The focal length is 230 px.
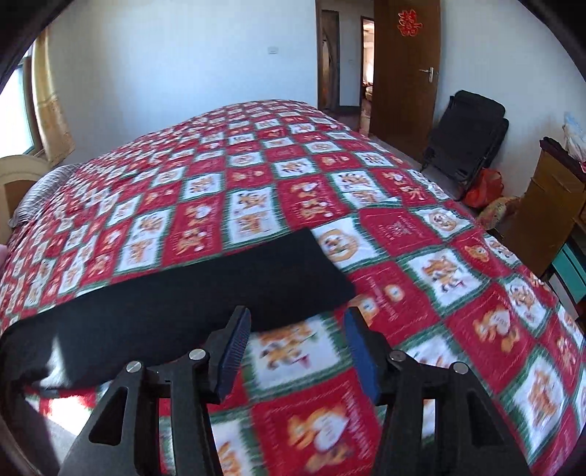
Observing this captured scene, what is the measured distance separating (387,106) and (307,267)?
8.588ft

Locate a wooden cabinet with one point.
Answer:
(549, 204)

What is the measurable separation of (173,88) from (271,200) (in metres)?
2.06

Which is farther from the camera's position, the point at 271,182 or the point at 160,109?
the point at 160,109

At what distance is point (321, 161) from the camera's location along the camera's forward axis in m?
0.46

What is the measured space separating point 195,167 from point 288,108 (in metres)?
0.61

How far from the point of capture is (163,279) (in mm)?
259

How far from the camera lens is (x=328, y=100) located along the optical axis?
127.78 inches

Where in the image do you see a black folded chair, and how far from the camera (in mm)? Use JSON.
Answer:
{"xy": [465, 139], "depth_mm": 1178}

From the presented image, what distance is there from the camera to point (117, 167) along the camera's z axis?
623mm

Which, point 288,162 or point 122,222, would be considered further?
point 288,162

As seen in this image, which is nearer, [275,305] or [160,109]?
[275,305]

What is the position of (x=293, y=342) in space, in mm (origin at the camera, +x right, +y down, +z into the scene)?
(-1, 83, 196)

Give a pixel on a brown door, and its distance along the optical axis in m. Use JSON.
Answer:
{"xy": [403, 73], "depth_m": 1.534}

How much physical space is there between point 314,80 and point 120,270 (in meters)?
2.32

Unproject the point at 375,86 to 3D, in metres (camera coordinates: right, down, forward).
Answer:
(0.957, -1.956, 2.016)

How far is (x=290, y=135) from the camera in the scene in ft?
1.96

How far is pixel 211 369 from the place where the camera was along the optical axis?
0.07 m

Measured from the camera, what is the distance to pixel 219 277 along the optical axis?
25.9cm

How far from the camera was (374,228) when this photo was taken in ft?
0.97
